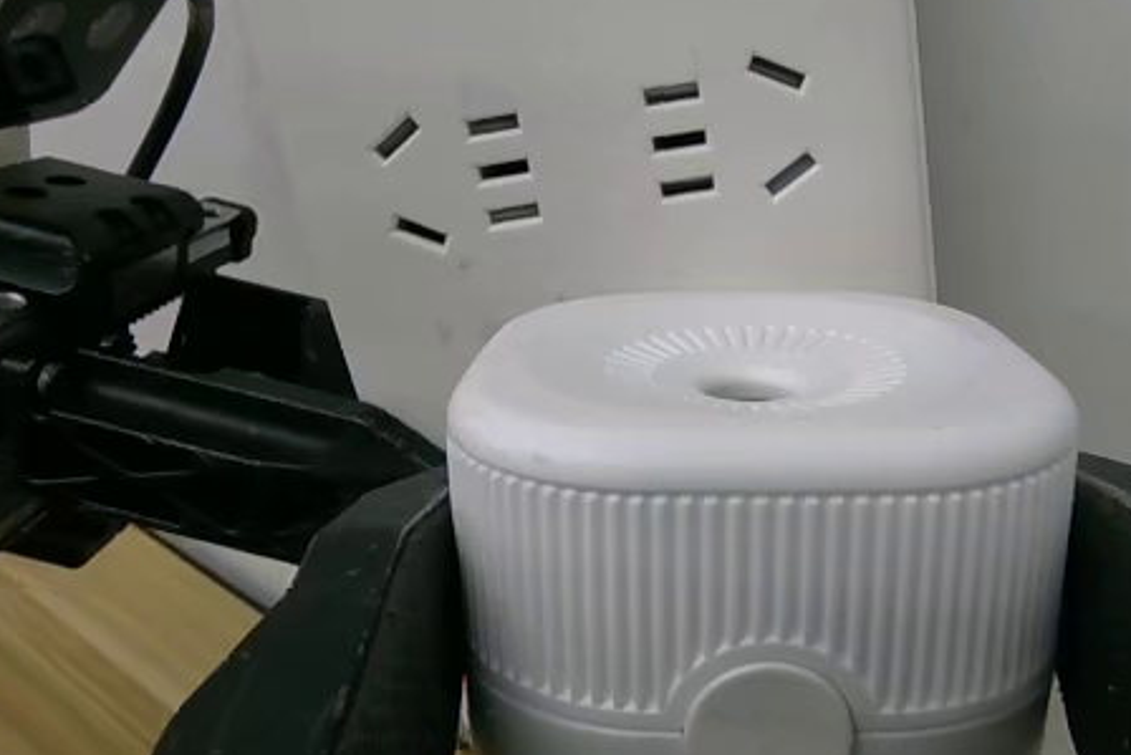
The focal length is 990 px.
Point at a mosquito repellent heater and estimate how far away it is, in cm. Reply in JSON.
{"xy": [751, 541], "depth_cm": 7.3}
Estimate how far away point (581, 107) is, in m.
0.123
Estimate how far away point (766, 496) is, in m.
0.072
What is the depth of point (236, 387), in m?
0.145
